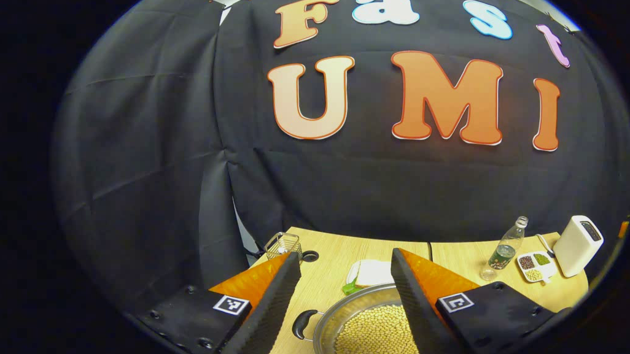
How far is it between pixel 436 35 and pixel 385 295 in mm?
803

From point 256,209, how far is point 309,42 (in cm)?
80.8

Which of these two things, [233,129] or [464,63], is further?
[233,129]

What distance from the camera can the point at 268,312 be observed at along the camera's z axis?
0.070 metres

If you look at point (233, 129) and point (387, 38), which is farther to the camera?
point (233, 129)

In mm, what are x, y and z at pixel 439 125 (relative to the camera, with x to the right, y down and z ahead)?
(360, -171, 469)

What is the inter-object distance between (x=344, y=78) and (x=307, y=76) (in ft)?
0.449

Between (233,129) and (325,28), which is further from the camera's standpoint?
(233,129)

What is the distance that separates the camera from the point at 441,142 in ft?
1.581

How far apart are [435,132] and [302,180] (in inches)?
19.75

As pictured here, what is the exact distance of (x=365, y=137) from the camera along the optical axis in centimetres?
58.4

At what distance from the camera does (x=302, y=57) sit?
1.865ft

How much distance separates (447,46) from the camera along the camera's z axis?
36.8 centimetres

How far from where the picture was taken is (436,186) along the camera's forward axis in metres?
0.538

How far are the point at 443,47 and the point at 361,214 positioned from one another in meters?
0.722

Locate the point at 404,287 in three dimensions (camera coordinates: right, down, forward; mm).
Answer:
(51, 77, 91)

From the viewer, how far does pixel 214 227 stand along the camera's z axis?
2.539ft

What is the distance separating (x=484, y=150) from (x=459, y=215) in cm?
27.7

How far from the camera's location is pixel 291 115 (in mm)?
664

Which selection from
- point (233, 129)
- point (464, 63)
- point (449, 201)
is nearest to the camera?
point (464, 63)

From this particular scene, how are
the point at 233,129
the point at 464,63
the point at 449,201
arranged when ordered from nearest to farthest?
the point at 464,63 → the point at 449,201 → the point at 233,129

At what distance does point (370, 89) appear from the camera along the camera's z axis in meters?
0.520

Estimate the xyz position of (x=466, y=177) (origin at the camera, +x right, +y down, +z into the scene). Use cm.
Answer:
(47.3, 0.5, 48.2)
